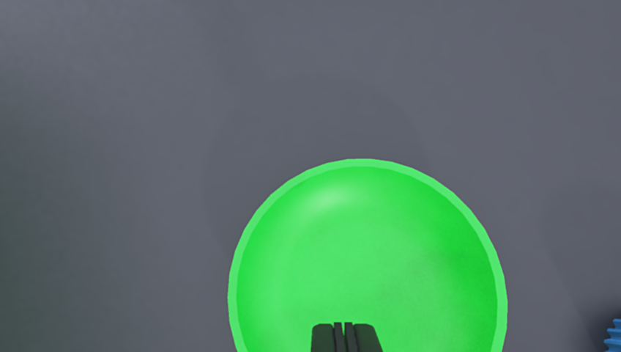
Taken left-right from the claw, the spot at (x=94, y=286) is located 0.10 meters to the left.
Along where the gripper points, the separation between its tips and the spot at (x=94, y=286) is 0.06 meters.
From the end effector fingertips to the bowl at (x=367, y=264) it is 0.05 meters.
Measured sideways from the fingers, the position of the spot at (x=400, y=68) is 0.03 meters to the right.
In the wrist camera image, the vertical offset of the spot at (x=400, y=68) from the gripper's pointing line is 0.08 meters up.
